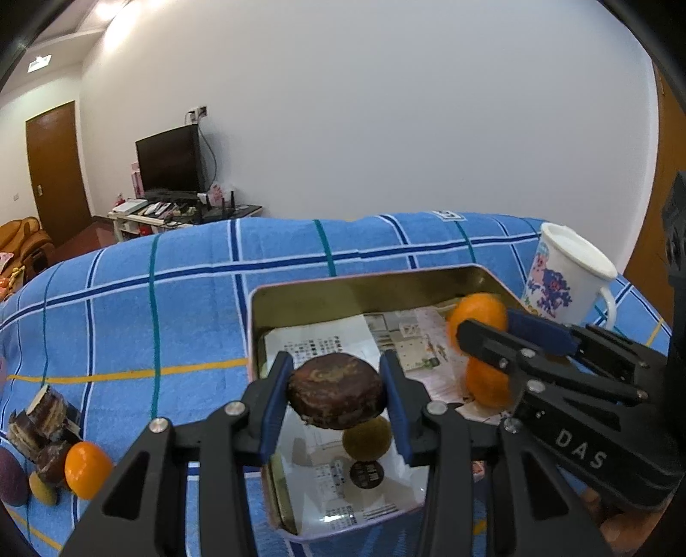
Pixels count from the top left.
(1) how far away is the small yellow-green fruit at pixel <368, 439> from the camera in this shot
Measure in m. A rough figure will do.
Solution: 0.12
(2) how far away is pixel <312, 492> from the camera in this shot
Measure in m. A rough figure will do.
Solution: 0.11
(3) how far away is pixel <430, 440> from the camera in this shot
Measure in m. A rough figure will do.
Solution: 0.07
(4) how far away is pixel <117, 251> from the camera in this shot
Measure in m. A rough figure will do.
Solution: 0.19
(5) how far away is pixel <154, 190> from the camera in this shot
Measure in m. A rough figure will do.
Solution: 1.52
